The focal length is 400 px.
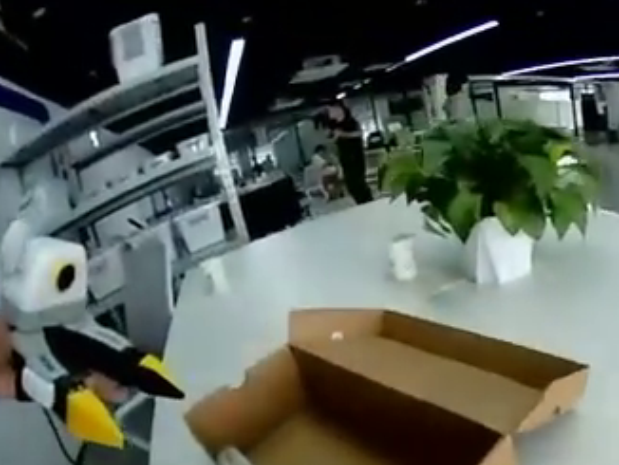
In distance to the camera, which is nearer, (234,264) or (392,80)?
(234,264)

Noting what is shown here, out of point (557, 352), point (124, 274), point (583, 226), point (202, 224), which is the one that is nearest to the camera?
point (557, 352)

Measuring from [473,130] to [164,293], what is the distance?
953 mm

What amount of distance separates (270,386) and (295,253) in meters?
0.86

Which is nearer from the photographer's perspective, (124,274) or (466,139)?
(466,139)

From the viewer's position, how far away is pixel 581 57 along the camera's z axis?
15.741 ft

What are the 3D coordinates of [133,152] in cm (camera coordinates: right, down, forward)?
(-186.2, -91.7, 387.6)

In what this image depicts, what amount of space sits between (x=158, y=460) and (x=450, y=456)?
40.5cm

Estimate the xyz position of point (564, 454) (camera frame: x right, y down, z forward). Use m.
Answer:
(0.221, 0.193, 0.261)

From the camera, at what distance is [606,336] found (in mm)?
403

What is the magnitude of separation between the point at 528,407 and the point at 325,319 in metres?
0.28

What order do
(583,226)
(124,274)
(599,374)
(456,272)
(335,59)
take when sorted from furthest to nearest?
(335,59) > (124,274) > (456,272) > (583,226) > (599,374)

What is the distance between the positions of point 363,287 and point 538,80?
249.75 inches

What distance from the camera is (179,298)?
1.26 m

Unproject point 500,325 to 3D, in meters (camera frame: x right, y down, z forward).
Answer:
(0.271, 0.129, 0.514)

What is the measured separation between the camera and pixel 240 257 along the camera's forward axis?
1.53 metres

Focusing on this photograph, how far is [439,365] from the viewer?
0.41 meters

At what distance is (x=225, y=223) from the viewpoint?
2503mm

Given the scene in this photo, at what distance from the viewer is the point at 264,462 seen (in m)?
0.39

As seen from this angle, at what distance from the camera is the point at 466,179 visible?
590 millimetres

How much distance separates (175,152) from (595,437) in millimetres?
3223

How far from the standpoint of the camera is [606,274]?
567mm

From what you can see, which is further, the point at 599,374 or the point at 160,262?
the point at 160,262
